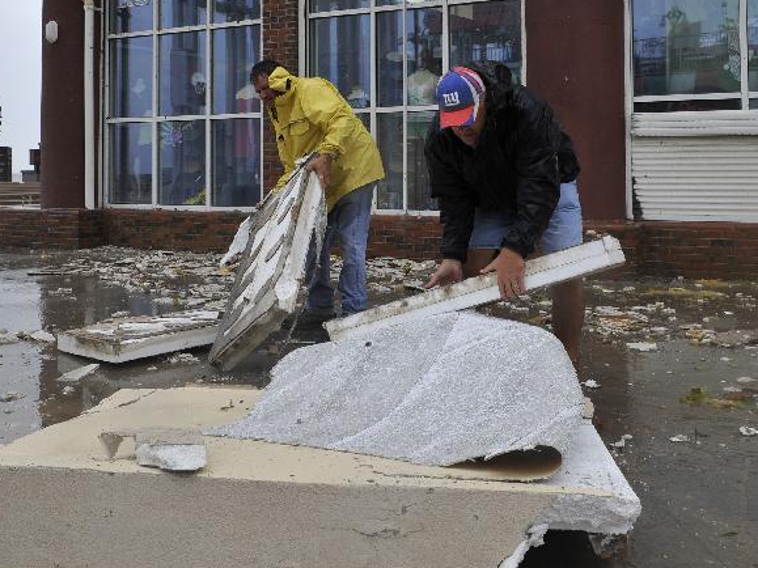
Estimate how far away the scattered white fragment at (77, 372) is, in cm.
466.0
